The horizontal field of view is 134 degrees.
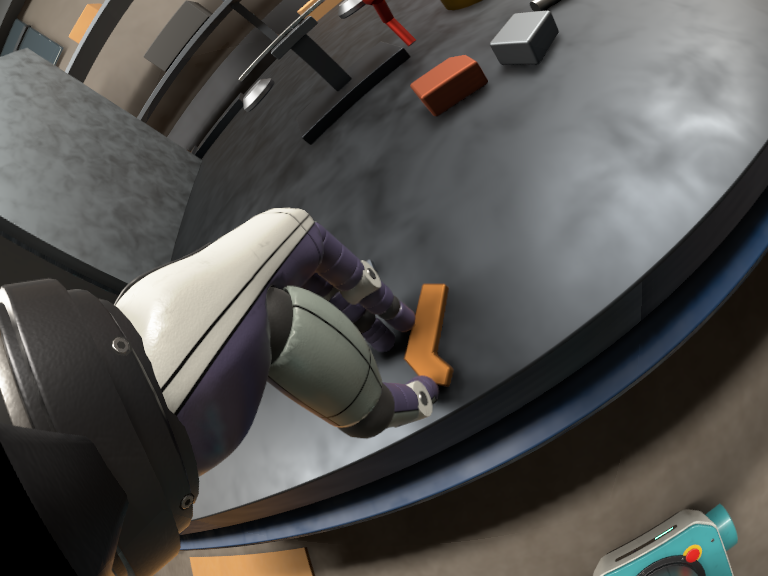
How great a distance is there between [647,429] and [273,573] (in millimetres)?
1692

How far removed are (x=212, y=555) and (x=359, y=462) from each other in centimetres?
237.8

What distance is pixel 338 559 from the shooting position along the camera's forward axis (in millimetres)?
1001

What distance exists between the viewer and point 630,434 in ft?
2.14

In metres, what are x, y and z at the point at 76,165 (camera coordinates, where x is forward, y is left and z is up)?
(0.562, 0.829, 0.330)

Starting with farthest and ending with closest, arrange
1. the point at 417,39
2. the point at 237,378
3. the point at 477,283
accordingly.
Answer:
1. the point at 417,39
2. the point at 477,283
3. the point at 237,378

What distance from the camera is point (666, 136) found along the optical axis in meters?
0.13

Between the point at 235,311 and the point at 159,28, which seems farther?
the point at 159,28

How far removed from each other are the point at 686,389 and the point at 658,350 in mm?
810

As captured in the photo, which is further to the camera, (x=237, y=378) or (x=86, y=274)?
(x=86, y=274)

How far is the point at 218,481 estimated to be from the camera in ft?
0.83

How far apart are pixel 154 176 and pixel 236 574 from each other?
6.754 ft

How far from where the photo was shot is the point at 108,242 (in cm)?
57.4

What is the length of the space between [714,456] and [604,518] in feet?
1.15

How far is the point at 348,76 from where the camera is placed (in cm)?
37.9

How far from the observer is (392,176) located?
262mm

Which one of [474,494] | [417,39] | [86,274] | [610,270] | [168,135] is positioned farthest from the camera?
[168,135]

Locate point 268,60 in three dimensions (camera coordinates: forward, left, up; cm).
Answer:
(237.7, 105.9, 208.6)

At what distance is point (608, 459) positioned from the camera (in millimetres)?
664

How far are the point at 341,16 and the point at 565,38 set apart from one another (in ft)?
0.90

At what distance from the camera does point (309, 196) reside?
1.118 feet

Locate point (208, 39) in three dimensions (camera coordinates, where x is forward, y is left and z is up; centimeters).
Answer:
(206.9, 159.1, 225.3)

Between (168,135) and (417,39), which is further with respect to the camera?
(168,135)
